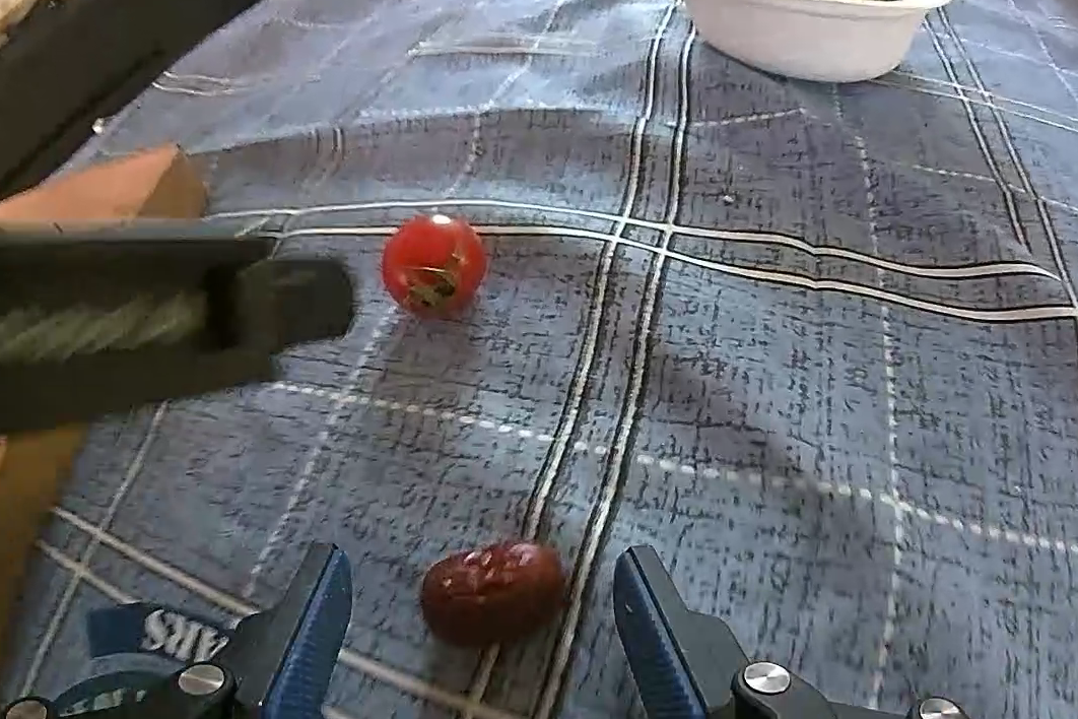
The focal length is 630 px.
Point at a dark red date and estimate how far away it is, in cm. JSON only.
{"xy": [490, 590], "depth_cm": 12.6}
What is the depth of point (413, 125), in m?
0.27
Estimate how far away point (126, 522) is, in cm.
18.1
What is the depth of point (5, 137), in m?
0.84
